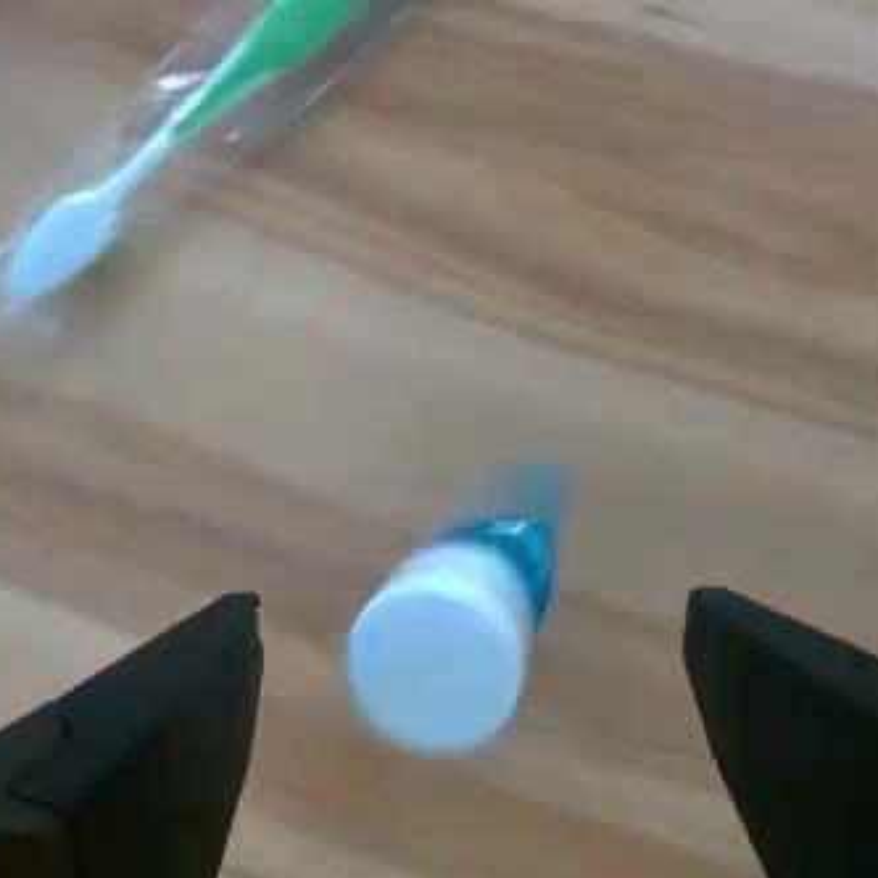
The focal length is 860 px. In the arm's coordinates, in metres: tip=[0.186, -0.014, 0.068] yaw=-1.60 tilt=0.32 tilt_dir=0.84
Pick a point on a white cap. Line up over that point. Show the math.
White cap: pixel (439, 634)
Going straight down, the gripper lands at: (489, 618)
Error right in the image ≈ -0.007 m
Error up in the image ≈ -0.003 m
Image right, in the arm's axes = (cos(yaw), sin(yaw)) = (cos(-1.60), sin(-1.60)) = (-0.029, -1.000)
Image up, in the arm's axes = (-sin(yaw), cos(yaw)) = (1.000, -0.029)
Move = error right × image right + error up × image up = -0.007 × (-0.029, -1.000) + (-0.003) × (1.000, -0.029) = (-0.003, 0.007) m
New position = tip + move = (0.186, -0.014) + (-0.003, 0.007) = (0.183, -0.007) m
Length of the move = √((-0.003)² + 0.007²) = 0.008 m
Lined up to begin with (within 0.02 m)? 0.008 < 0.02, so yes
